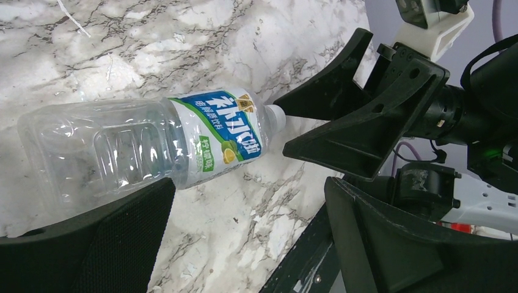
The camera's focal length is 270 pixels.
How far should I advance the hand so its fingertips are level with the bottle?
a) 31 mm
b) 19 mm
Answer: b) 19 mm
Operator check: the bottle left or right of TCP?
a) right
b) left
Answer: b) left
